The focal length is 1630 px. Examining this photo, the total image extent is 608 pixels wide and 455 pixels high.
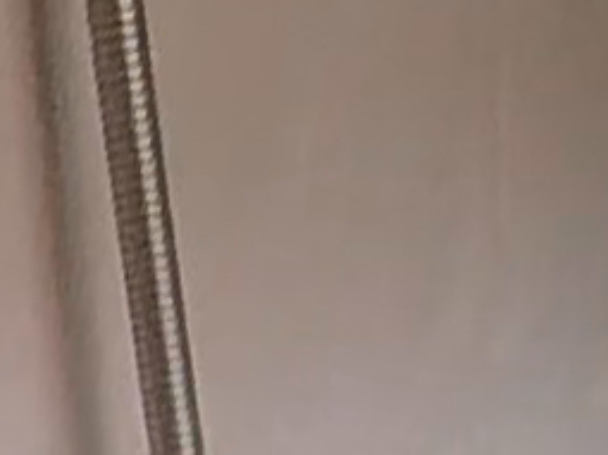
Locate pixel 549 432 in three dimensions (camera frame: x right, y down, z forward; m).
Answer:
(0.162, 0.136, 1.099)

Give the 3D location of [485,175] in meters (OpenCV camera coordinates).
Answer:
(0.119, -0.035, 1.089)

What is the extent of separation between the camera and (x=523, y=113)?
3.481 feet

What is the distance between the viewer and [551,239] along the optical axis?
1.068 meters

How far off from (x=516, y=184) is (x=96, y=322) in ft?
2.199

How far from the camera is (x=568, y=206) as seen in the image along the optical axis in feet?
3.463

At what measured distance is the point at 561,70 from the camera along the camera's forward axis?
104.6cm

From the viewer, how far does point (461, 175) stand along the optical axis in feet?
3.611

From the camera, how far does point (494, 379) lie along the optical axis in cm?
111.2

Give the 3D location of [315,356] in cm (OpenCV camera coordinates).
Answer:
(0.8, 9.2, 117.7)

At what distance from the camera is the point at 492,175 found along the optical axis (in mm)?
1085

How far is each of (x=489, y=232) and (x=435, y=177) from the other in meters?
0.054

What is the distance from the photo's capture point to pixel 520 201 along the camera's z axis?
42.34 inches

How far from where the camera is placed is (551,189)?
3.477 ft
